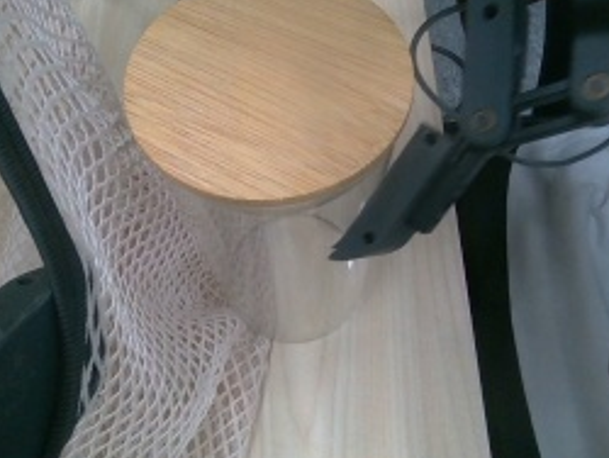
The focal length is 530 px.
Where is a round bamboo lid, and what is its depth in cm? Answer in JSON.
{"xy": [271, 69], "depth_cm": 12.5}
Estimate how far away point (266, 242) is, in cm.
14.4
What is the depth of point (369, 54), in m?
0.125
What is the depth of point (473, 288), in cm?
29.8
